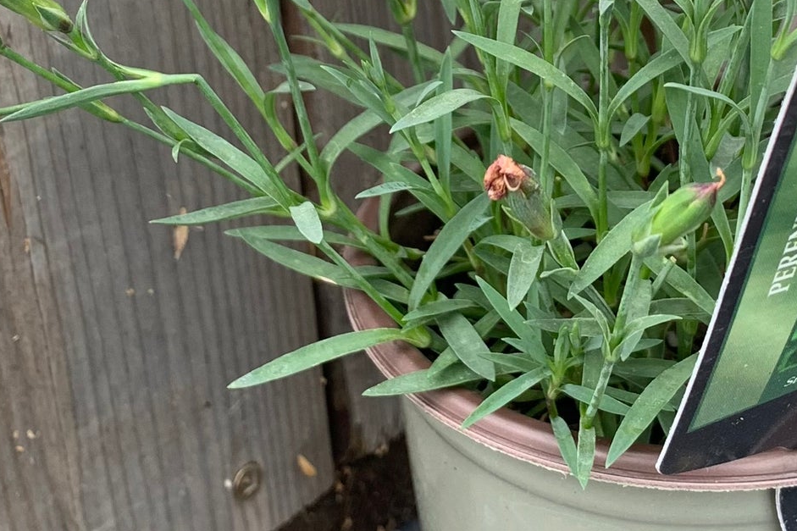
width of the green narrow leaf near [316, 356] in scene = 0.6cm
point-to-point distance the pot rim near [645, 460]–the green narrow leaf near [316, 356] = 7.9cm
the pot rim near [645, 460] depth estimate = 53.4cm
